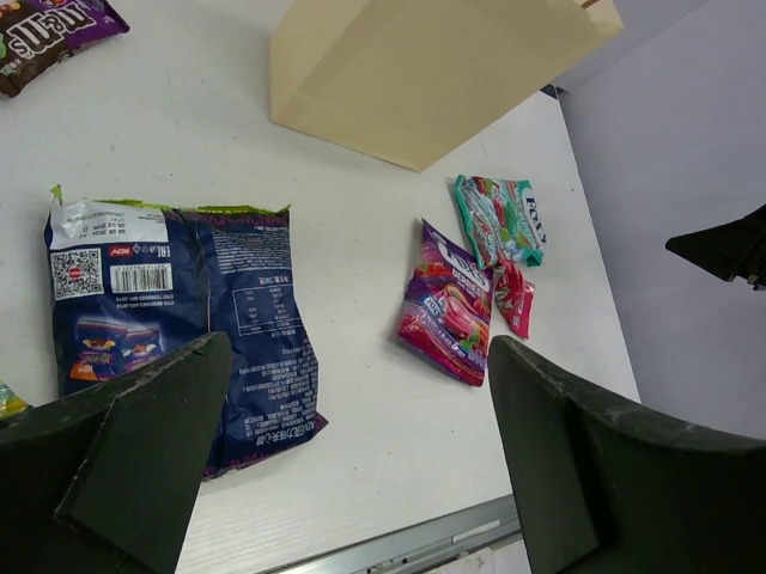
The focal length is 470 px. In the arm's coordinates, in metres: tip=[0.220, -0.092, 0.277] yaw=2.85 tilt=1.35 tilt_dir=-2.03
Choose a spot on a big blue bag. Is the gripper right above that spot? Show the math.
Big blue bag: at (147, 278)
Going straight down, the gripper lands at: (153, 427)
Gap right in the picture ≈ -0.034 m
Gap up in the picture ≈ 0.091 m
Picture right, in the arm's axes = (cos(yaw), sin(yaw)) = (cos(2.85), sin(2.85)) = (-0.958, 0.287)
Picture up, in the arm's axes = (-sin(yaw), cos(yaw)) = (-0.287, -0.958)
Move = gap right × picture right + gap up × picture up = -0.034 × (-0.958, 0.287) + 0.091 × (-0.287, -0.958) = (0.006, -0.097) m
Target = tip + move = (0.220, -0.092) + (0.006, -0.097) = (0.226, -0.189) m
Distance to move = √(0.006² + (-0.097)²) = 0.097 m
Lined up (within 0.02 m)? 0.097 ≥ 0.02, so no
